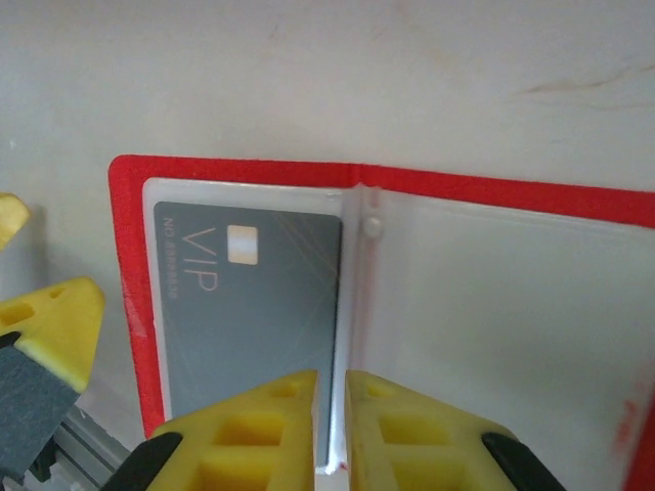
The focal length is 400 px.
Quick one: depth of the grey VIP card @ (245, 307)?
Approximately 11.6 centimeters
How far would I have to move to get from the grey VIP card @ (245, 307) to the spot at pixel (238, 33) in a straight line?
Approximately 8.6 centimeters
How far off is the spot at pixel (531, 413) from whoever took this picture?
Approximately 10.4 centimeters
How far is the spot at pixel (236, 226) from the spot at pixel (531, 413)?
Approximately 9.2 centimeters
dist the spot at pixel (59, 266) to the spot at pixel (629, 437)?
Approximately 26.6 centimeters
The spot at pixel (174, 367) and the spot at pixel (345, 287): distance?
Approximately 6.1 centimeters
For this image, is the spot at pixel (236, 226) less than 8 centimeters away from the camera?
Nope
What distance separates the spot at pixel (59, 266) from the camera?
Approximately 23.1 centimeters
